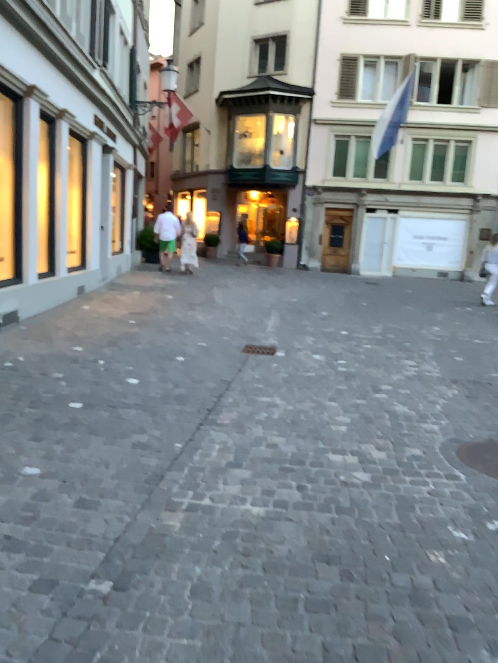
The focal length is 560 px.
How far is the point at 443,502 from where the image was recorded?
275cm

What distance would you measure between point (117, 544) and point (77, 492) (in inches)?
19.1

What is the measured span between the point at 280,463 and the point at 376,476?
0.53 m

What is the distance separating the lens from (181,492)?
9.02 feet

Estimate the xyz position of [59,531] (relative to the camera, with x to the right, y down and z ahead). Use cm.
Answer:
(-78, 86, 232)

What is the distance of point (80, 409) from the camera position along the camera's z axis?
383cm

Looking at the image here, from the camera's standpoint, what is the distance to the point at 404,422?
12.8 ft

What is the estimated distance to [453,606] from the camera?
1.96m

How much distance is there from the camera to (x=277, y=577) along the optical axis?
6.80 feet

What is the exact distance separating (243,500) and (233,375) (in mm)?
2207

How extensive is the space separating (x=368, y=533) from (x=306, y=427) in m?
1.32

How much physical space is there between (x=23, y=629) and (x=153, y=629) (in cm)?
40

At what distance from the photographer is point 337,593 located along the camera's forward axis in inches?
78.7

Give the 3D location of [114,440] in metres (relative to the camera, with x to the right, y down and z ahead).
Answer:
(-0.80, 0.69, 3.33)

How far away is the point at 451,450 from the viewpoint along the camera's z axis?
3.42 meters

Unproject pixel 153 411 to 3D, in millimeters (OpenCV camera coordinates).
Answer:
(-668, 617, 3922)

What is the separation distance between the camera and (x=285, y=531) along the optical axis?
7.92 ft
